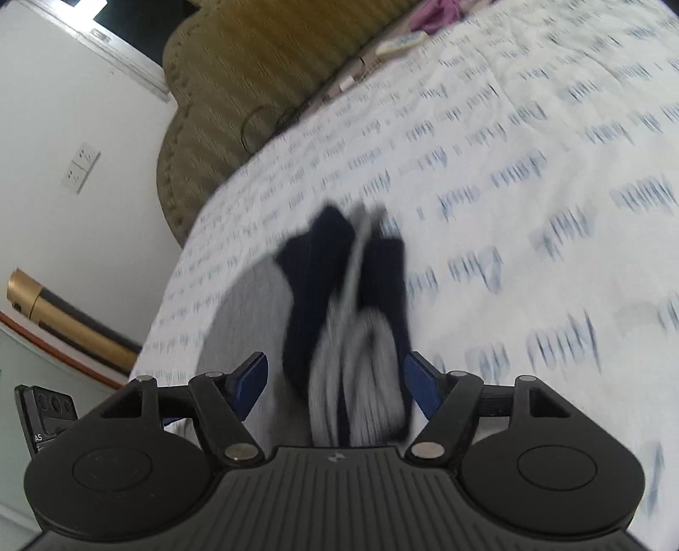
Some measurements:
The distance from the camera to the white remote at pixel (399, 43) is 635 millimeters.
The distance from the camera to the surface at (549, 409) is 71 millimeters.
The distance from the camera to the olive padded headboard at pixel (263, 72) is 886 millimeters.
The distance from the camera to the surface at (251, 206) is 556 millimeters.
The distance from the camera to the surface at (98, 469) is 41 millimeters.
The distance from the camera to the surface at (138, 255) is 968 millimeters.
